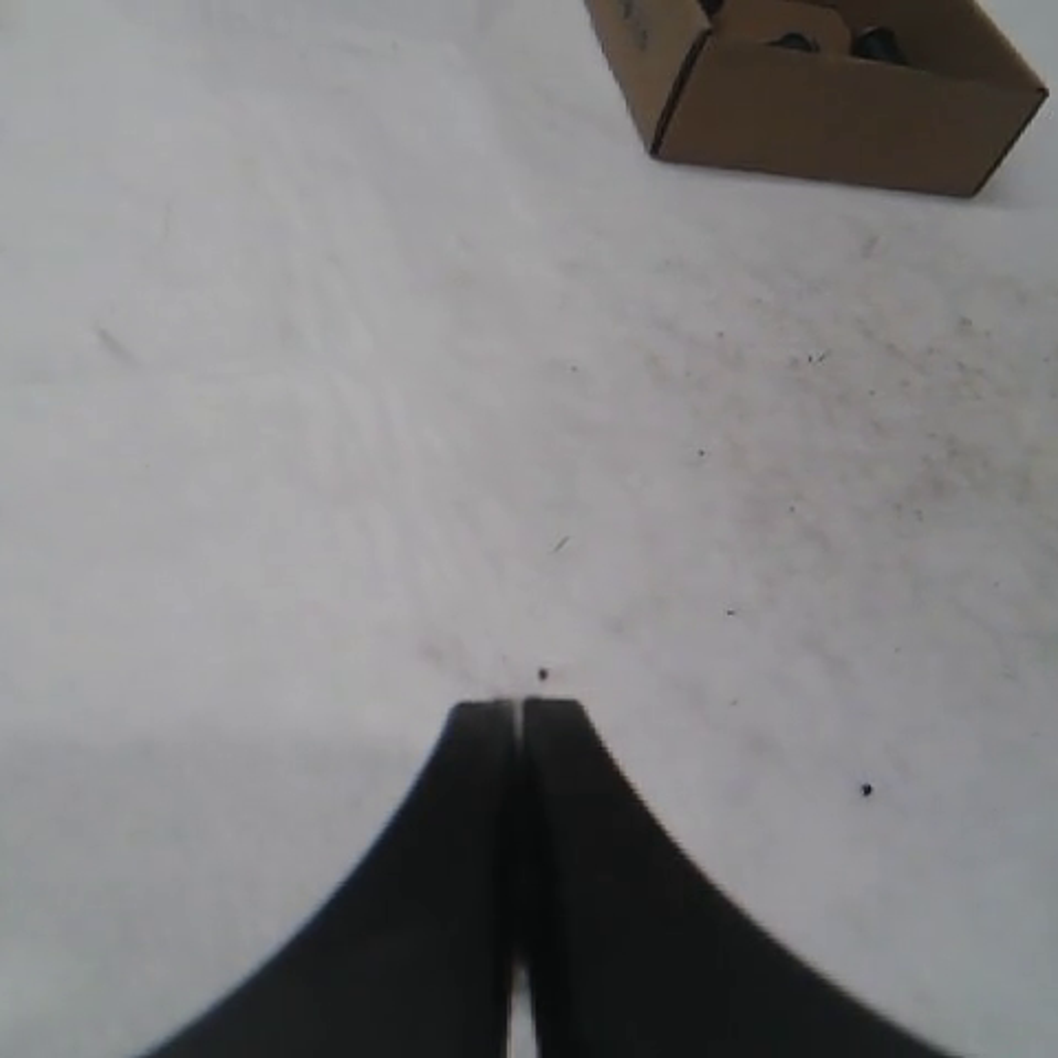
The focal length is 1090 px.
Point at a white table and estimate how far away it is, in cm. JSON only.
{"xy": [197, 395], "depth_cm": 27.7}
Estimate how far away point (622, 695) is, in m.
0.251
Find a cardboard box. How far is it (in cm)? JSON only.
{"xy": [838, 109], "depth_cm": 40.7}
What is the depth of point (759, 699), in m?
0.260
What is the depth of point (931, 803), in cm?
25.4
